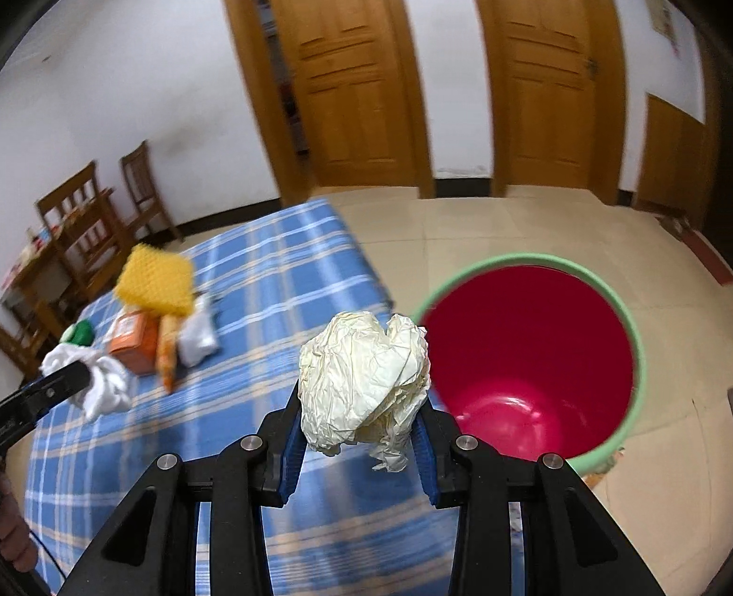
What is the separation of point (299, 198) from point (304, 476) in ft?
6.474

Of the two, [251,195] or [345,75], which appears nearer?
[345,75]

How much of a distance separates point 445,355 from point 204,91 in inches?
78.79

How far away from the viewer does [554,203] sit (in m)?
1.468

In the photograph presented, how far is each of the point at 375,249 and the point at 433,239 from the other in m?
0.281

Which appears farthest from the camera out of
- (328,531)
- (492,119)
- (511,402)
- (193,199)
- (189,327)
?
(193,199)

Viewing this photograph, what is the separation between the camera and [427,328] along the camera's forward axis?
30.4 centimetres

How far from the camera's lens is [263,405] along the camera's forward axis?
0.190 m

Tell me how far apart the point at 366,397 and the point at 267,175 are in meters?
1.947

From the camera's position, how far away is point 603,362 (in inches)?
9.32

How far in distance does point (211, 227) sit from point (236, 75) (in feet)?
3.896

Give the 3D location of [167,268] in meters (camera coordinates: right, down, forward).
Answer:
(-0.207, -0.033, 0.252)

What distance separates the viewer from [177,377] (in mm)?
224

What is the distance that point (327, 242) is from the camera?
34.4 cm

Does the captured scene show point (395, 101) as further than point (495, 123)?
Yes

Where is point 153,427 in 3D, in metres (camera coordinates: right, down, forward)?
(-0.185, 0.110, 0.184)

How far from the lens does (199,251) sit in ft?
1.375

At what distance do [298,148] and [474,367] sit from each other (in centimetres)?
229.4

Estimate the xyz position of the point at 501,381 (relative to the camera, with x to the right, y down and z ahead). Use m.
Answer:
(0.211, 0.128, 0.409)

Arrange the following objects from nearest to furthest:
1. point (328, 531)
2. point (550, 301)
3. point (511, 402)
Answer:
point (328, 531) < point (550, 301) < point (511, 402)

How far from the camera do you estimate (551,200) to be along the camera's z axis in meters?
1.503

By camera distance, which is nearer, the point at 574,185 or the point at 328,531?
the point at 328,531

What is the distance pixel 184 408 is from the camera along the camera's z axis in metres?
0.196
